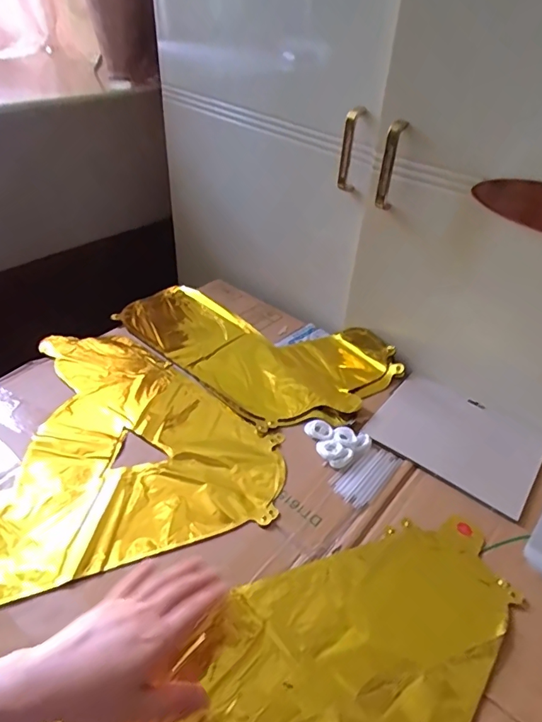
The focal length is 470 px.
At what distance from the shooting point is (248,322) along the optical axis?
792mm

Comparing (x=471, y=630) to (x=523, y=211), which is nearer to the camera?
(x=471, y=630)

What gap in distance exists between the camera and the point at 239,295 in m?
0.828

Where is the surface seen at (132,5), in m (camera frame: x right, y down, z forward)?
(-0.310, -0.796, 1.060)

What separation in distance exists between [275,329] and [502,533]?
43.6 cm

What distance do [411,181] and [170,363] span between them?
1.323 feet

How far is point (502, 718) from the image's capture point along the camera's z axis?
0.375 meters

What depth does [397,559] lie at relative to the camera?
1.535ft

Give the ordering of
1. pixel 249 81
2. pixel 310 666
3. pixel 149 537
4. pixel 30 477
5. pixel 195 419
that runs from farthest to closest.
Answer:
pixel 249 81 > pixel 195 419 > pixel 30 477 > pixel 149 537 > pixel 310 666

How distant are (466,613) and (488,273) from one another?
0.409m

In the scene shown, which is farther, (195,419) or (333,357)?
(333,357)

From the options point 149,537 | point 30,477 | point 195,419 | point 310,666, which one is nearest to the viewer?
point 310,666

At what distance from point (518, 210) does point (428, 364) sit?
234mm

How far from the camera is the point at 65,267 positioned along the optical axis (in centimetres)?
103.0

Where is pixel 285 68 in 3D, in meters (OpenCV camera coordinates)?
(0.041, -0.811, 1.312)

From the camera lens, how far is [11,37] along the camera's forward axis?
1.709m

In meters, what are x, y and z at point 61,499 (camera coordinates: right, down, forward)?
(-0.226, 0.149, 0.510)

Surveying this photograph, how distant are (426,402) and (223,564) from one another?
355 millimetres

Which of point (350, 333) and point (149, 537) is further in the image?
point (350, 333)

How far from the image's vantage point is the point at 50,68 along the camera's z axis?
1472mm

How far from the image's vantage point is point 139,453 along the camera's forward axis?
0.550m

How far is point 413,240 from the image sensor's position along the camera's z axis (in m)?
0.619

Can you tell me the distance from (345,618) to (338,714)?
73 millimetres
